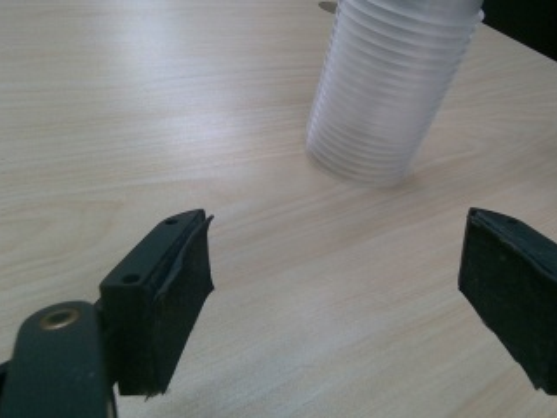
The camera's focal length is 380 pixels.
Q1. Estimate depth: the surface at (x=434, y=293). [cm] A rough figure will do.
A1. about 18 centimeters

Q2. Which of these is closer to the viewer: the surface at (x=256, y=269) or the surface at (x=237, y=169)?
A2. the surface at (x=256, y=269)

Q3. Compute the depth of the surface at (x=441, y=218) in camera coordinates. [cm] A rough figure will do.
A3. about 22 centimeters

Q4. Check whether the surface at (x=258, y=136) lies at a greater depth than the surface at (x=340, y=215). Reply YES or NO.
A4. YES

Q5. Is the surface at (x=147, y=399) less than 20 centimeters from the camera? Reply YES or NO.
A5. YES

